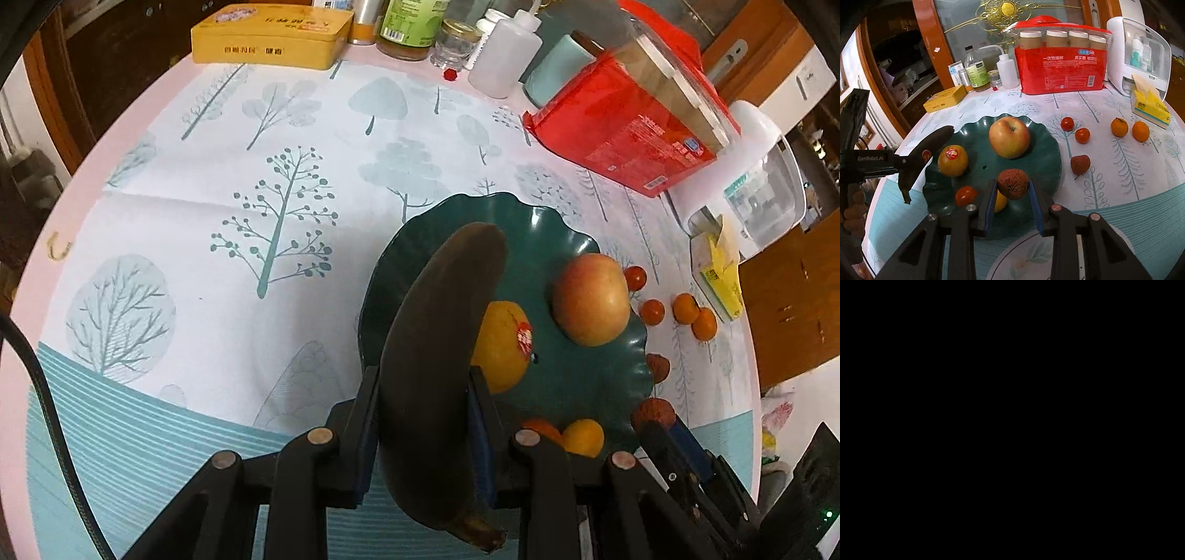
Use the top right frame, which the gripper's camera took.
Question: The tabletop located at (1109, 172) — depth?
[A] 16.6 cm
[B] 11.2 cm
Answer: A

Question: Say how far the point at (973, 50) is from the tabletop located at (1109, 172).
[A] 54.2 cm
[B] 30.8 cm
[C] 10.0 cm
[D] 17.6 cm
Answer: A

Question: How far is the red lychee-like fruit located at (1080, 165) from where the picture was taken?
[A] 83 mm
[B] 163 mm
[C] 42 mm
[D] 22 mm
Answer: B

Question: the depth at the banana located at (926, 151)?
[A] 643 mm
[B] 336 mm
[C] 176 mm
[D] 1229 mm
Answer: C

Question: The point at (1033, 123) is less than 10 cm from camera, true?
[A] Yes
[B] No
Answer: B

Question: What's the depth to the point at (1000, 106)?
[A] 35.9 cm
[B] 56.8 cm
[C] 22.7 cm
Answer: A

